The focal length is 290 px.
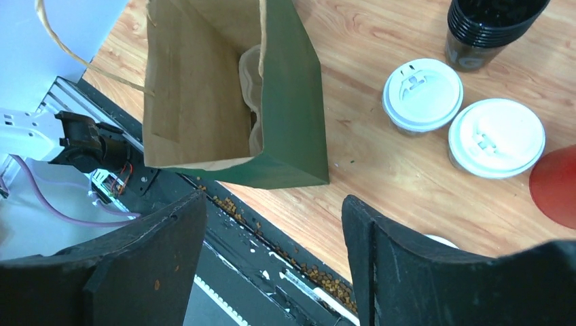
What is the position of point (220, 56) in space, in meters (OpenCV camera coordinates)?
(-0.089, -0.144, 0.400)

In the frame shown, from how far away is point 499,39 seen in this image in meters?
0.320

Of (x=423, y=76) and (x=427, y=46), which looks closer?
(x=423, y=76)

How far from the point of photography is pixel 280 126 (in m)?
0.256

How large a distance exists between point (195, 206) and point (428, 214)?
0.378 m

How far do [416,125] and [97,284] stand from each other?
0.352m

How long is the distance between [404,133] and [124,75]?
59.2cm

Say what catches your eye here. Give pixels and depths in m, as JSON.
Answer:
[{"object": "bag-side cup", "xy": [422, 94], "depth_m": 0.344}, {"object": "outer cup", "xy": [496, 138], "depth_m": 0.314}, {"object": "red cup", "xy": [558, 185], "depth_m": 0.323}]

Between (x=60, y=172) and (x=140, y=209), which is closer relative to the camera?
(x=140, y=209)

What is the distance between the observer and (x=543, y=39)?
1.328ft

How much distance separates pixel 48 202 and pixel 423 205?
764 mm

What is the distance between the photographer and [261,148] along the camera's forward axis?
17.75 inches

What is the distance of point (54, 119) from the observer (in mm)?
448

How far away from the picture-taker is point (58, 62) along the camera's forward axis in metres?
0.693

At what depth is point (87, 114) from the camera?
655 millimetres

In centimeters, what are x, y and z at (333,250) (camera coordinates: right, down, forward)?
(7.4, 13.7, 44.6)

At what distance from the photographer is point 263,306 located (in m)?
0.461

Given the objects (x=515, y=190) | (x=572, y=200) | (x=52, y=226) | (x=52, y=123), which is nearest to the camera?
(x=572, y=200)
